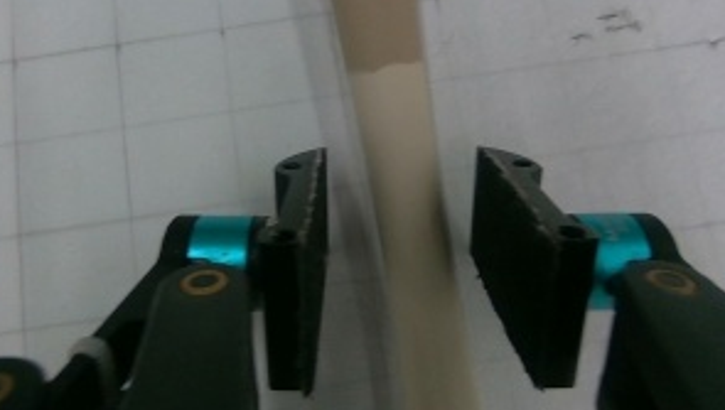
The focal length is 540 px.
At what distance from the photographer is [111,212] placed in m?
0.112

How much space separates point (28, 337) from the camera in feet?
0.356

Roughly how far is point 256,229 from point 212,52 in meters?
0.057

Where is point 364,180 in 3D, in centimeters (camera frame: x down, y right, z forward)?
(-0.5, 0.0, 11.4)

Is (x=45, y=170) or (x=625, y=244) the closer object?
(x=625, y=244)

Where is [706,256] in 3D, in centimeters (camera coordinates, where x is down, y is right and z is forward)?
(1.1, 7.1, 11.3)

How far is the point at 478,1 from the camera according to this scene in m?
0.119

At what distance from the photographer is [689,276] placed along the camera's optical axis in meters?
0.069

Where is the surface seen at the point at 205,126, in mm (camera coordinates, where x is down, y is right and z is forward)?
(-17, -34, 114)

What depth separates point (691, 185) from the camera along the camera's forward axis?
0.115 metres

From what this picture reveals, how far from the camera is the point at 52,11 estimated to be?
0.116m

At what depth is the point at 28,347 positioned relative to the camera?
0.356ft

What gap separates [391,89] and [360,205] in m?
0.025

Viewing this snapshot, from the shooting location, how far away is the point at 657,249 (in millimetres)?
75

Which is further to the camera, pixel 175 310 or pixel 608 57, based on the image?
pixel 608 57

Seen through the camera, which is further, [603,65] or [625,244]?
[603,65]

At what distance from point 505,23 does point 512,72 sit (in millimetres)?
12

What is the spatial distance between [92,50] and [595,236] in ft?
0.357

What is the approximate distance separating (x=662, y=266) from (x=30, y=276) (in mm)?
115

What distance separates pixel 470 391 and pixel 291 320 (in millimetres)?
54

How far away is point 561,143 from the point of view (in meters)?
0.115
